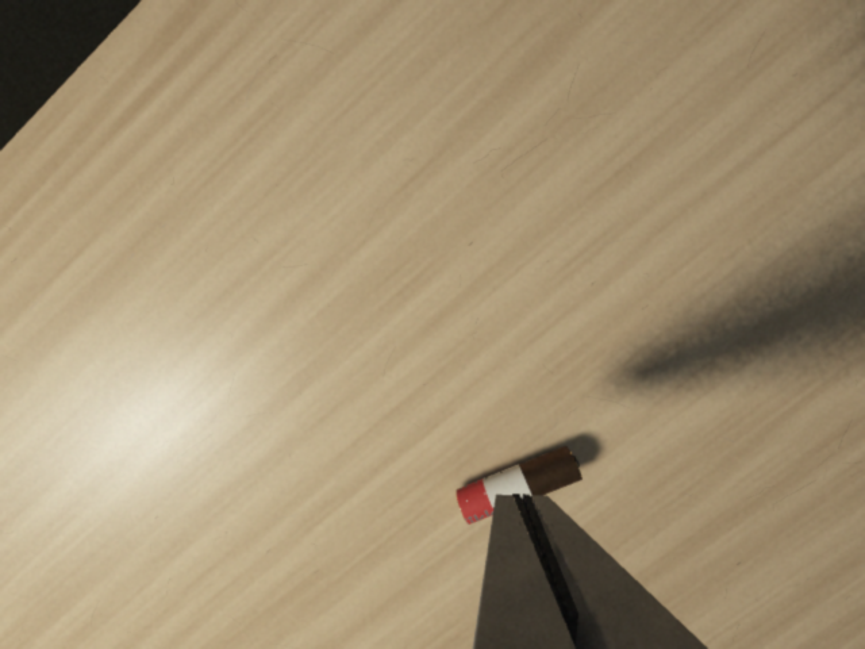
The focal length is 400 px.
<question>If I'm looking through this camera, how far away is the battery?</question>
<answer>I'd say 158 millimetres.</answer>
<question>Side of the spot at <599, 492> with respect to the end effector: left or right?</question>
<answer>The spot at <599, 492>? right.</answer>
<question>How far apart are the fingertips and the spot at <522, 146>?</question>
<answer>128 millimetres, roughly.</answer>
